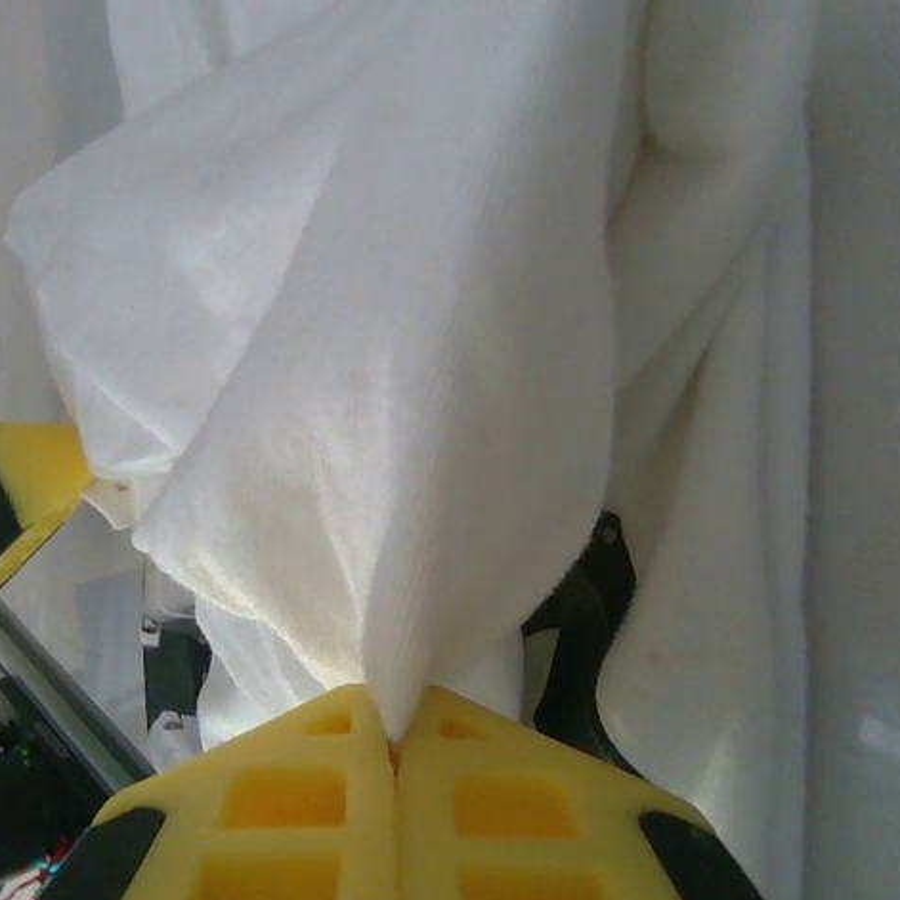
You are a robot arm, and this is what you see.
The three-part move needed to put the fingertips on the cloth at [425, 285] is 0.2 cm right, 5.3 cm up and 1.0 cm forward.
